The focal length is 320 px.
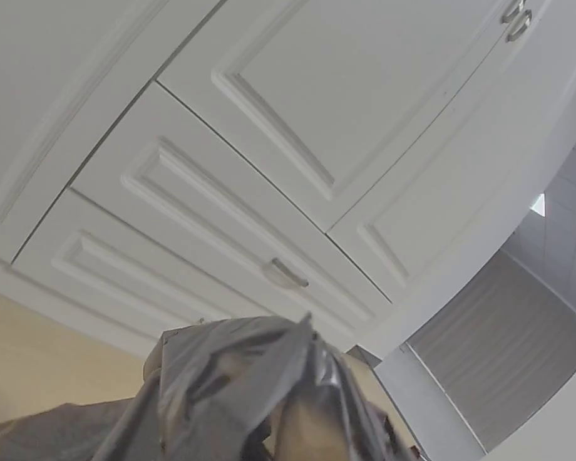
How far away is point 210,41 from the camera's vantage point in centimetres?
34.9

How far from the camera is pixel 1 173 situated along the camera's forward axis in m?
0.30

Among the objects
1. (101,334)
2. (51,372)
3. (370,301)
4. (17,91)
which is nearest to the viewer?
(17,91)

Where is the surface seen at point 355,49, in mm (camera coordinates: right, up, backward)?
(110, 255, -443)

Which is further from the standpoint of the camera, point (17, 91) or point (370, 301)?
point (370, 301)

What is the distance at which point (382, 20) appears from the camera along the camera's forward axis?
0.44m

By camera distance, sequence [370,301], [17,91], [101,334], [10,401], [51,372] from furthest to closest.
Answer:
[370,301], [101,334], [51,372], [10,401], [17,91]

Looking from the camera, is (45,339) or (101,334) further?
(101,334)

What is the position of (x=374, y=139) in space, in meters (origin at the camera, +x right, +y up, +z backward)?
(0.148, 0.147, -0.545)

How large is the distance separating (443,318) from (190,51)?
23.450ft

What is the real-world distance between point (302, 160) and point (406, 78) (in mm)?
224

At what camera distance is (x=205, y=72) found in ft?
1.20

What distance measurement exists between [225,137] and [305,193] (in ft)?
0.57

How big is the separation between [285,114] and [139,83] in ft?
0.67

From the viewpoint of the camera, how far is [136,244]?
45.3 cm

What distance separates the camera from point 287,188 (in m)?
0.52

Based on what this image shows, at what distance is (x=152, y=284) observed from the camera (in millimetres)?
509

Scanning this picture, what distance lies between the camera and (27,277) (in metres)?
0.40

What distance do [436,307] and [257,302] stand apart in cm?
208.7

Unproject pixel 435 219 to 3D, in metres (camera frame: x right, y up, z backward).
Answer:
(0.337, 0.021, -0.747)

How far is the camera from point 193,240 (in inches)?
19.27

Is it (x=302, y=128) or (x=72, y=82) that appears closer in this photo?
(x=72, y=82)

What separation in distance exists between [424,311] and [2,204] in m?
2.48
